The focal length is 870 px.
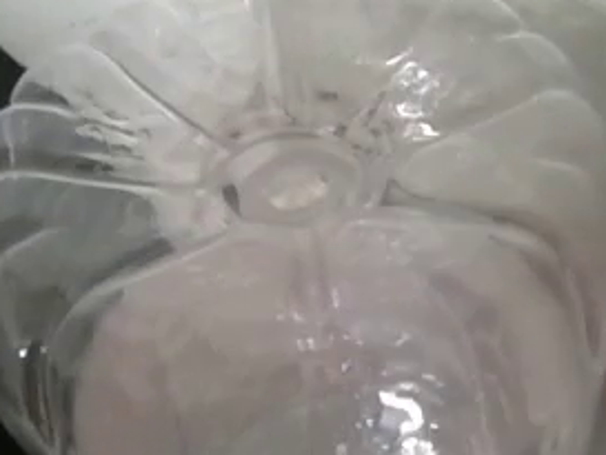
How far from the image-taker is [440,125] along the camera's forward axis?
0.094 m

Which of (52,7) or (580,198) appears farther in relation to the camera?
(52,7)

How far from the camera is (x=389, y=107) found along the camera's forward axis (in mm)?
95

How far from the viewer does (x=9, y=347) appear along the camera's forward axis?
9.6 cm

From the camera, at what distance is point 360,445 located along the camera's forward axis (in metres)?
0.079

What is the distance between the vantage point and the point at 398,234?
0.085 m

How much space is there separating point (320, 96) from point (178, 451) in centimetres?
4.1

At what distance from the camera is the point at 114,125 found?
10.1cm

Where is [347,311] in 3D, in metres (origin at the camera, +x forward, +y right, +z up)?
(0.081, 0.004, -0.008)

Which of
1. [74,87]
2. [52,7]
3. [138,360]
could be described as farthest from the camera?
[52,7]

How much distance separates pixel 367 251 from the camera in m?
0.084

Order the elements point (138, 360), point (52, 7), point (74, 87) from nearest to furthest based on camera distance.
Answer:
point (138, 360) < point (74, 87) < point (52, 7)

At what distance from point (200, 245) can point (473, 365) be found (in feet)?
0.097

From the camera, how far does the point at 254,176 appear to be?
0.092m

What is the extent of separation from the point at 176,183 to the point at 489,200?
3.3 centimetres

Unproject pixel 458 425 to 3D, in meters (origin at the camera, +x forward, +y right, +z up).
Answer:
(0.080, 0.015, -0.019)

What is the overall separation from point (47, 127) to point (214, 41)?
0.84 inches

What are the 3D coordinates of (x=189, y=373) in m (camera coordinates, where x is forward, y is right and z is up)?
(0.083, -0.011, -0.014)

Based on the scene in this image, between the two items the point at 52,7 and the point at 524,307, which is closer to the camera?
the point at 524,307

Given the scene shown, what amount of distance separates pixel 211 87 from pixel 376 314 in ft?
0.114

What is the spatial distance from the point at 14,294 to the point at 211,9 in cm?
3.9

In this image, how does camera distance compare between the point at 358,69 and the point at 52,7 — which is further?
the point at 52,7

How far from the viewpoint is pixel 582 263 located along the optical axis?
93mm
